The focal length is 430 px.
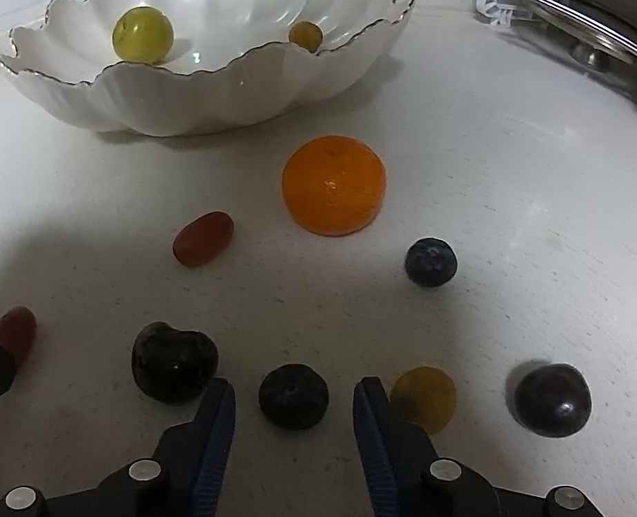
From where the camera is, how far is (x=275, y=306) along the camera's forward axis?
6.54 inches

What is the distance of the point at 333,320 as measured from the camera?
16.3 cm

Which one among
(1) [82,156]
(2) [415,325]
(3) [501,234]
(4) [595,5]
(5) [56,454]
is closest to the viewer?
(5) [56,454]

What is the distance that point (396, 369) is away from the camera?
15.1cm

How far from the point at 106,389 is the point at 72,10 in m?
0.323

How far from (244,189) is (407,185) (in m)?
0.084

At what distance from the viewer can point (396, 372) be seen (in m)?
0.150

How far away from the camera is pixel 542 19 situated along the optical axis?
44.9cm

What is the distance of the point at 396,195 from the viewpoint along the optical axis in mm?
212

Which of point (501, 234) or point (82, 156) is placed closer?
point (501, 234)

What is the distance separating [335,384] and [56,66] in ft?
0.974

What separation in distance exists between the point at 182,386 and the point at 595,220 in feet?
0.758

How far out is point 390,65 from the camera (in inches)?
12.53

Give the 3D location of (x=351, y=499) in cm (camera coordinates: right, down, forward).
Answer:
(1.1, 7.6, 12.0)

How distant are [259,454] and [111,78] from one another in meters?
0.163

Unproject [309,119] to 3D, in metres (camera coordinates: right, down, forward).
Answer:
(-0.005, -0.086, 0.255)

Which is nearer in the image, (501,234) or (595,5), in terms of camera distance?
(501,234)

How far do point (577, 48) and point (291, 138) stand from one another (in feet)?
1.315

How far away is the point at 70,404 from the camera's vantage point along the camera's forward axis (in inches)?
5.23

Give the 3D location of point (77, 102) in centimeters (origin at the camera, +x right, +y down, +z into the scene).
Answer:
(-11.8, -8.0, 17.9)

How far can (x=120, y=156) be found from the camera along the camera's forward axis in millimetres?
228

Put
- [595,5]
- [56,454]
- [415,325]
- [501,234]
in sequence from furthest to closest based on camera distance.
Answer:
[595,5], [501,234], [415,325], [56,454]

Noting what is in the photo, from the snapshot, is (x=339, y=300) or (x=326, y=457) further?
(x=339, y=300)
